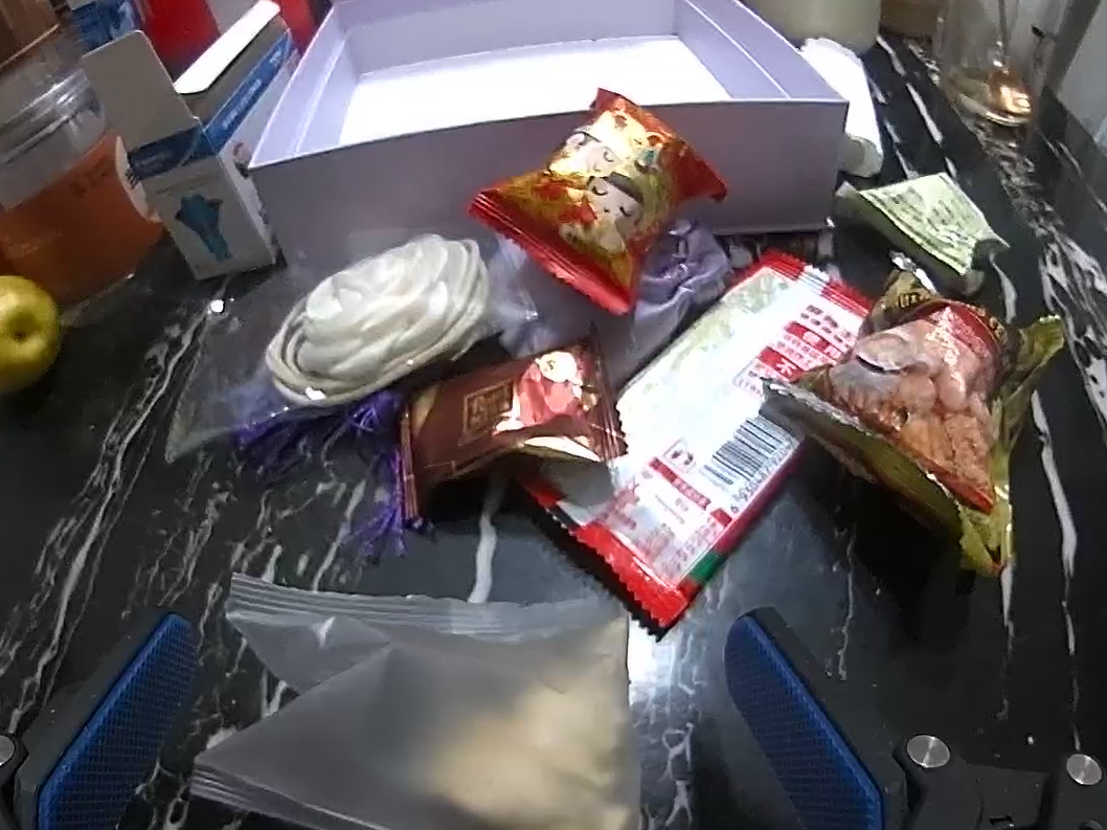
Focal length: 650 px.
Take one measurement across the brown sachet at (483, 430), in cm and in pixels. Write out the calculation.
Real span ≈ 6.0 cm
Opposite edges: (404, 453), (610, 395)
Span in pixels = √((610 − 404)² + (453 − 395)²) = 214 px
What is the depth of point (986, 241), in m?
0.181
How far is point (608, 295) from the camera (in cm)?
16.5
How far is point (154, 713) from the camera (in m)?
0.088
